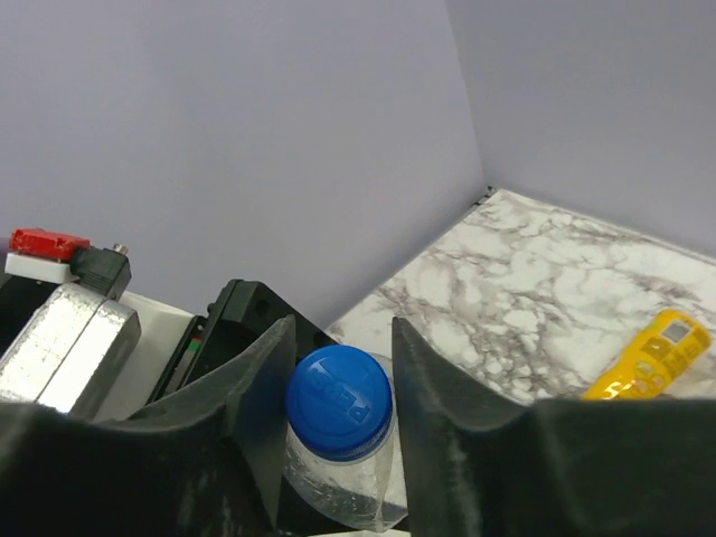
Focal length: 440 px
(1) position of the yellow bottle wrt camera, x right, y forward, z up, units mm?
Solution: (387, 534, -85)
